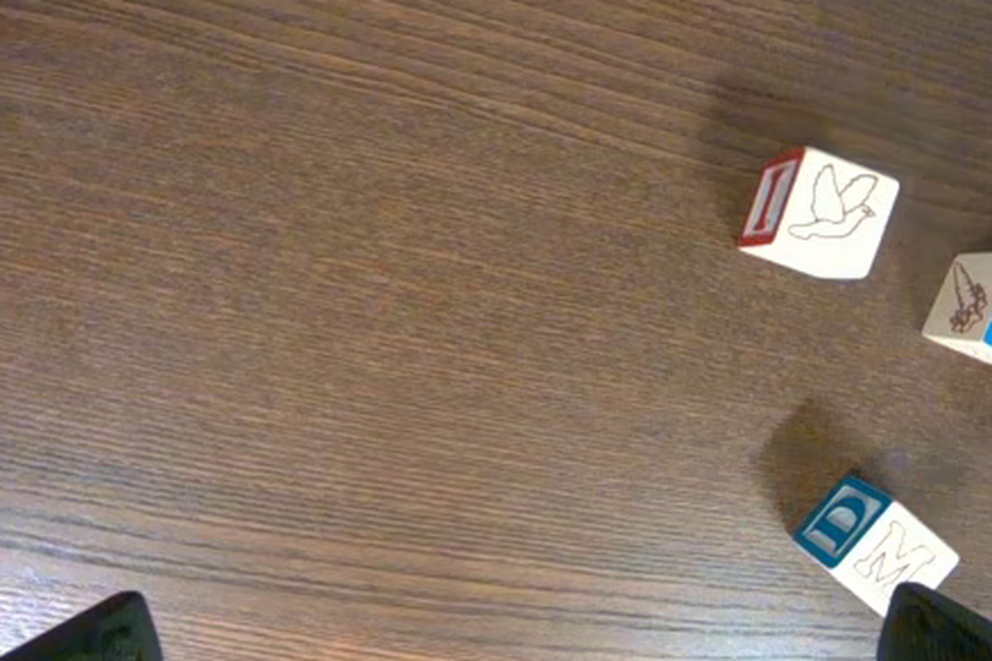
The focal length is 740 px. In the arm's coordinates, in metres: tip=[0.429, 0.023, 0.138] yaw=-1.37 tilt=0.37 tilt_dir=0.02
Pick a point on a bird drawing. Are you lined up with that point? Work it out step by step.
Bird drawing: at (836, 204)
Spot straight below the gripper: (490, 430)
Offset right in the picture: about 0.098 m
Offset up in the picture: about 0.071 m
Picture right, in the arm's axes = (cos(yaw), sin(yaw)) = (cos(-1.37), sin(-1.37)) = (0.199, -0.980)
Picture up, in the arm's axes = (-sin(yaw), cos(yaw)) = (0.980, 0.199)
Move = offset right * picture right + offset up * picture up = 0.098 * (0.199, -0.980) + 0.071 * (0.980, 0.199) = (0.089, -0.082) m
New position = tip + move = (0.429, 0.023) + (0.089, -0.082) = (0.518, -0.059) m
Distance to move = sqrt(0.089^2 + (-0.082)^2) = 0.121 m
Lined up (within 0.02 m)? 0.121 >= 0.02, so no
